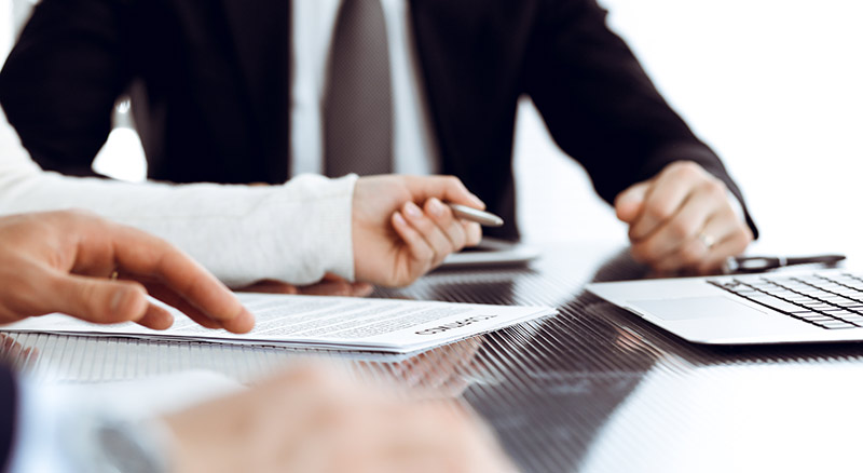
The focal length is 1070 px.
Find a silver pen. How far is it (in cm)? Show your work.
Position in the image: (476, 215)
Edges: (447, 204), (503, 224)
Apparent size = sqrt((503 - 447)^2 + (224 - 204)^2) = 59 px
Actual size ≈ 5.0 cm
Depth = focal length * actual size / apparent size = 1070 * 5.0 / 59 = 90.7 cm
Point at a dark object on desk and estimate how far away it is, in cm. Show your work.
Position in the image: (775, 262)
Edges: (723, 266), (844, 258)
Apparent size = sqrt((844 - 723)^2 + (266 - 258)^2) = 121 px
Actual size ≈ 10.9 cm
Depth = focal length * actual size / apparent size = 1070 * 10.9 / 121 = 96.4 cm
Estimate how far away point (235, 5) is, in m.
1.348
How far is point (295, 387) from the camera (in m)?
0.471
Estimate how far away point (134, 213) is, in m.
0.928
